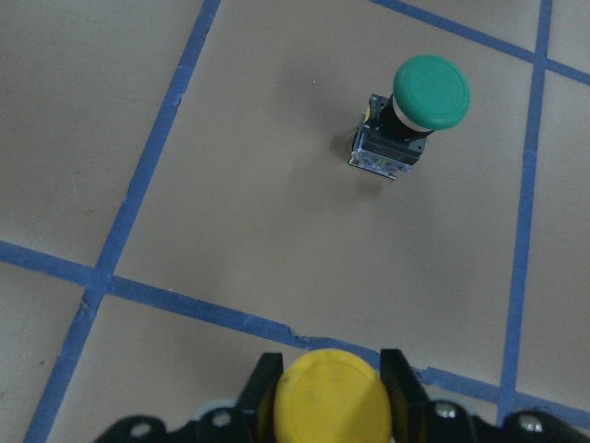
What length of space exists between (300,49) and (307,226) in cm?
11.9

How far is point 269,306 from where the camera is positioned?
9.37 inches

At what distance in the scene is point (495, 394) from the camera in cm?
24.9

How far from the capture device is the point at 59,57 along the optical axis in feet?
0.82

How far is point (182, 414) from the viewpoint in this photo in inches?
8.59

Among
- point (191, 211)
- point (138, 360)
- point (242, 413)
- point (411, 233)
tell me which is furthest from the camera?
point (411, 233)

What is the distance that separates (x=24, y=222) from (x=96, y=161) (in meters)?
0.05

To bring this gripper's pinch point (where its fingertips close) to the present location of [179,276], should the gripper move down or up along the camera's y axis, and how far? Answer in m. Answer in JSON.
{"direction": "up", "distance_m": 0.029}

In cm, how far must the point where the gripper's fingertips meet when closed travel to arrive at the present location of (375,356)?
8.9

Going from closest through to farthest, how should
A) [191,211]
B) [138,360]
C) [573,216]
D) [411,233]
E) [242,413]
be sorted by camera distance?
[242,413]
[138,360]
[191,211]
[411,233]
[573,216]

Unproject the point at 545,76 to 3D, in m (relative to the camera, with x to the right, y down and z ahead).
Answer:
(0.181, -0.107, 0.311)

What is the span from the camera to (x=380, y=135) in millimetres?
233

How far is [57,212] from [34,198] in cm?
1.4

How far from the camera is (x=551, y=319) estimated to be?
0.27 metres

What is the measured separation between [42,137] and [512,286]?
290mm

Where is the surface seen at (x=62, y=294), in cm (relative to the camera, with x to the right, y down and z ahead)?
(-12.1, 3.7, 22.1)

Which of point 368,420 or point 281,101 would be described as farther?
point 281,101

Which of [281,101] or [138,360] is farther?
[281,101]

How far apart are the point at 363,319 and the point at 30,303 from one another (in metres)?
0.18

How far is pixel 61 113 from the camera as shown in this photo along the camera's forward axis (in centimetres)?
24.2

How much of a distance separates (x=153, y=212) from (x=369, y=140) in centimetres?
12.6

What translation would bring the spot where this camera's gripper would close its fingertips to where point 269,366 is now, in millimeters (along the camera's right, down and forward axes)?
(-21, -10, -17)

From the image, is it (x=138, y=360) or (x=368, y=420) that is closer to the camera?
(x=368, y=420)

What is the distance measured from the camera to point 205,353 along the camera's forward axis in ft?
0.74

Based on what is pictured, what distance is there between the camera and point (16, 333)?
0.699 feet

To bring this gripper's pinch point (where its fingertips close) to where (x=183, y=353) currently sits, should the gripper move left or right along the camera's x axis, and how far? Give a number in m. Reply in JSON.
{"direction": "left", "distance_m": 0.071}

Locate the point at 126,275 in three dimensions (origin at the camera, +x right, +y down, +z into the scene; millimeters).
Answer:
(-90, 28, 228)
